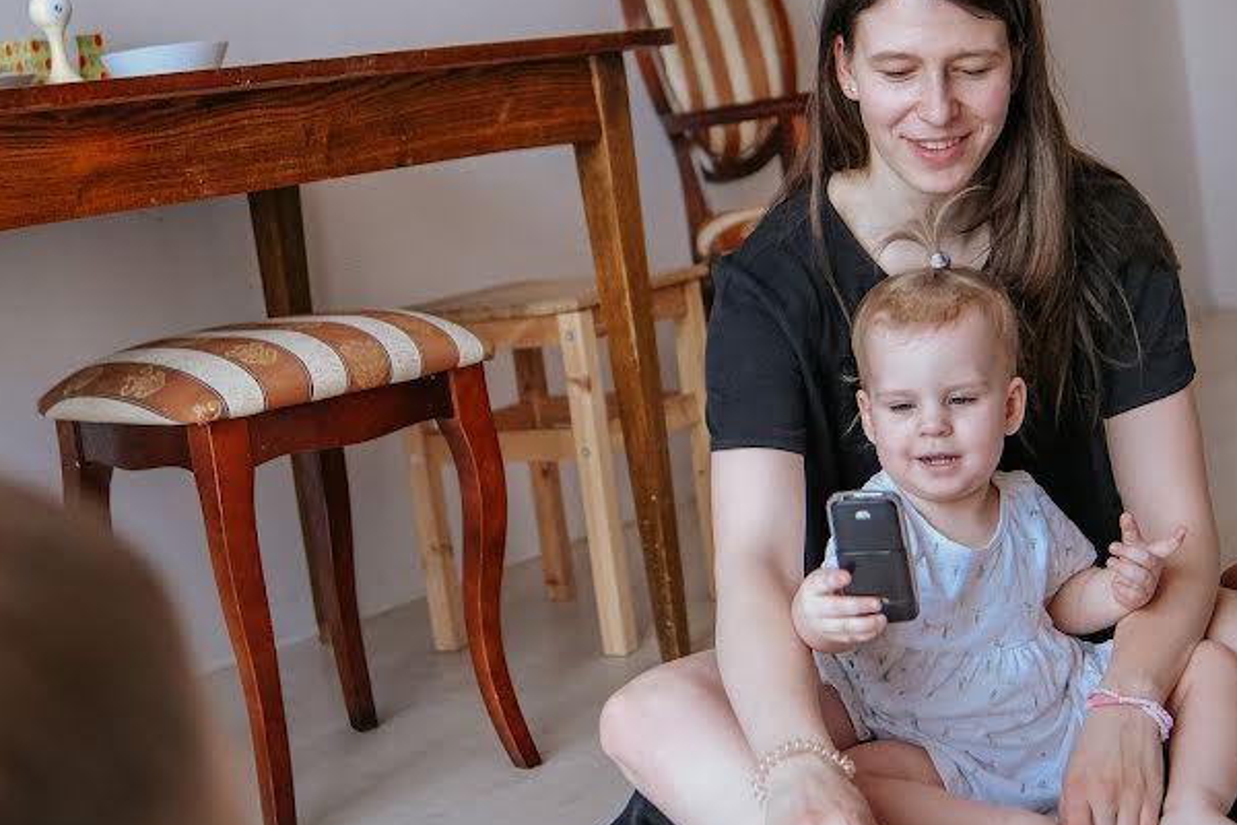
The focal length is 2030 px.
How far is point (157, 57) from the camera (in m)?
2.254
